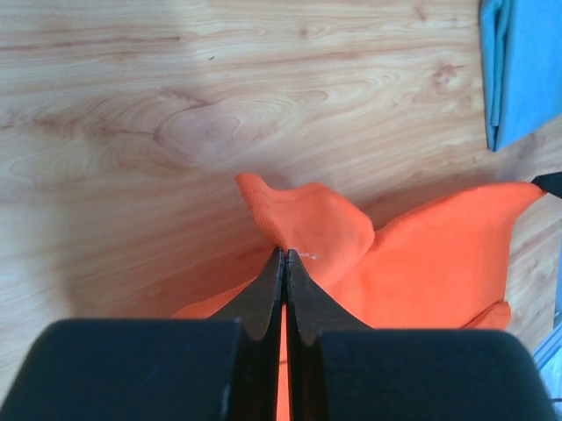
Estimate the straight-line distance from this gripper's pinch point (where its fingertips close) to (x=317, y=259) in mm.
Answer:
36

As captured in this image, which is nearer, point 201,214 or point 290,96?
point 201,214

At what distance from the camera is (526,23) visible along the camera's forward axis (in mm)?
398

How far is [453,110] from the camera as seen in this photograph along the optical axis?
0.400 meters

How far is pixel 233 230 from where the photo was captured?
0.272m

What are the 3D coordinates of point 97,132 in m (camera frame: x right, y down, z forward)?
(-0.116, -0.049, 0.209)

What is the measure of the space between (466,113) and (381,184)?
0.540ft

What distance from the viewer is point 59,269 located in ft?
0.692

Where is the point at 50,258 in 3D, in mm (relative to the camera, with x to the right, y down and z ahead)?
(-145, 28, 208)

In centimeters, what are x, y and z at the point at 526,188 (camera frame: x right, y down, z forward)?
(31.5, -3.3, 44.6)

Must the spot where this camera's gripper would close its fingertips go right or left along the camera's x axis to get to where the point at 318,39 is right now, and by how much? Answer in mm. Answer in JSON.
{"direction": "right", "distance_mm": 27}

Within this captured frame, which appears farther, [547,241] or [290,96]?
[547,241]

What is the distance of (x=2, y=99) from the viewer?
183mm

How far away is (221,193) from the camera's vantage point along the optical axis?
0.261m

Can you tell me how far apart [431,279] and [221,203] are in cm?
29.6

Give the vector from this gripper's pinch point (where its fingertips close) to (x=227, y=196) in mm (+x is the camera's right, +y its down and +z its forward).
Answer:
(-44, -33, 115)

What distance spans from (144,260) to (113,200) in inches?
1.82

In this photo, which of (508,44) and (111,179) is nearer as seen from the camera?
(111,179)

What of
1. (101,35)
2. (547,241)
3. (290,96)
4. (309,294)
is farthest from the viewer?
(547,241)

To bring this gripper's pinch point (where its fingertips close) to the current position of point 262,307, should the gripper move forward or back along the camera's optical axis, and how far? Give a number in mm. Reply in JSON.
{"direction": "back", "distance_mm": 63}

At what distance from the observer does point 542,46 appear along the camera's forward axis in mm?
428

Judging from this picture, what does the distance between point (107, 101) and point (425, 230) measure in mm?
329

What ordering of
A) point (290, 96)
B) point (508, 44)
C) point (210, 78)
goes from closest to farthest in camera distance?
point (210, 78)
point (290, 96)
point (508, 44)

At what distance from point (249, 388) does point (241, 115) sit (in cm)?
23.6

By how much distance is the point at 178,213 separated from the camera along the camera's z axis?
0.246 m

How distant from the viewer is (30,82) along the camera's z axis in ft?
0.615

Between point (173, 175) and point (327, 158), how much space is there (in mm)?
137
